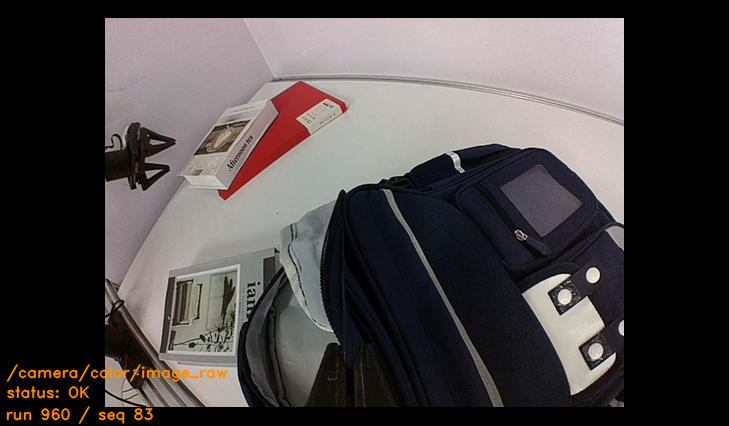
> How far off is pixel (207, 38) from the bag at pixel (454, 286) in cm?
76.1 cm
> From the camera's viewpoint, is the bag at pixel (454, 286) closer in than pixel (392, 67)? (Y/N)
Y
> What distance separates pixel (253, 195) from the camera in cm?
49.1 cm
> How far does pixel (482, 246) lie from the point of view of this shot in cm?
26.2 cm
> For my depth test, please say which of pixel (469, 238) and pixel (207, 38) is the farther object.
Pixel (207, 38)
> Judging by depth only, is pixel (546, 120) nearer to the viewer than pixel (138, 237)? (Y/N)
Y
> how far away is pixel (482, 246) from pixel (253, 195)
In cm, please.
39.9 cm
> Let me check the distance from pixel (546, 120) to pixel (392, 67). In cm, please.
35.8 cm
